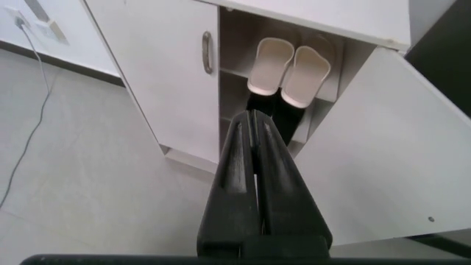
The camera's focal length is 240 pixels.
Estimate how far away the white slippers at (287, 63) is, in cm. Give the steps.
Physical span ≈ 18.8 cm
Opposite edges: (257, 53), (326, 77)
Span in the image = √((326 - 257)² + (77 - 53)²) = 73 px
Depth = focal length × physical span / span in the image = 240 × 18.8 / 73 = 61.8 cm
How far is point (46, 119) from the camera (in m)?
1.27
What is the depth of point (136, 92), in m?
0.71
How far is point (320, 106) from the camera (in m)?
0.75
